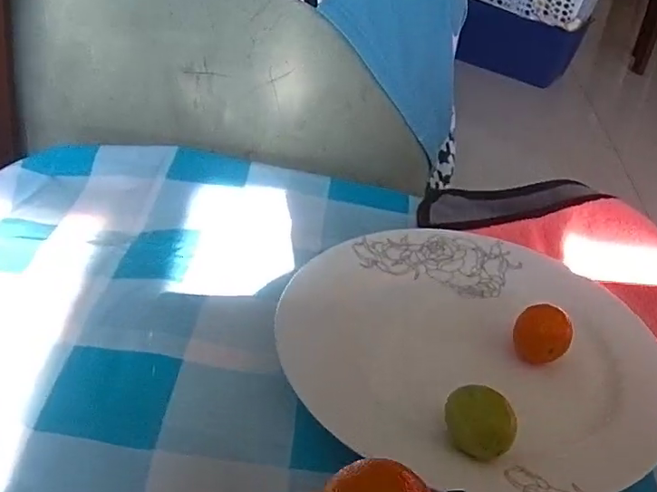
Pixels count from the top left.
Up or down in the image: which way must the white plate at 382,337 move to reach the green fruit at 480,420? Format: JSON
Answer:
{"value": "down"}
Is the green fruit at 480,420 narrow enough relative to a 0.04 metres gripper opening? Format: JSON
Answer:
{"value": true}
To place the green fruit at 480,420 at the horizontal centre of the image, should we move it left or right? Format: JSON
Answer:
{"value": "left"}
